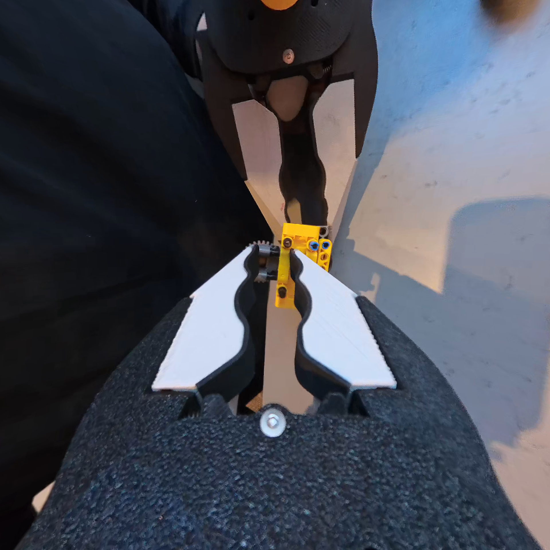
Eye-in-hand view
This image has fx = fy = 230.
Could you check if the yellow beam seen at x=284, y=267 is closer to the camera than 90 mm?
No.

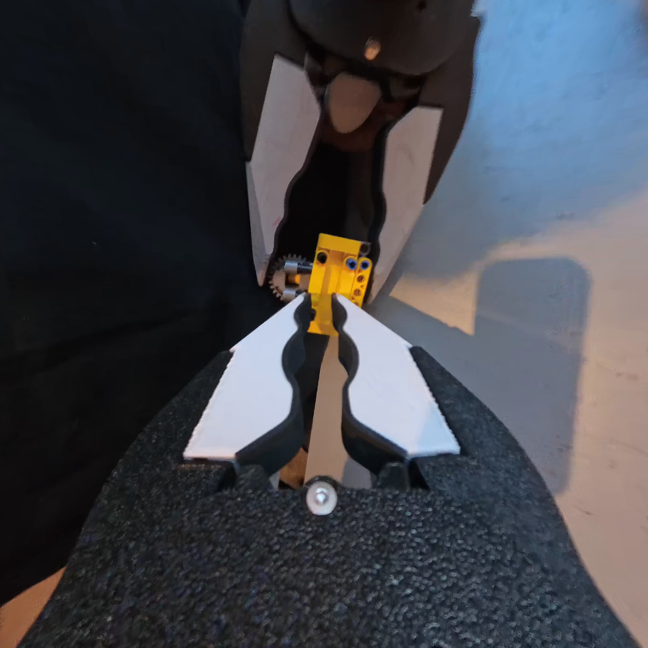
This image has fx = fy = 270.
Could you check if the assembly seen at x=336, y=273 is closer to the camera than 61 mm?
No.

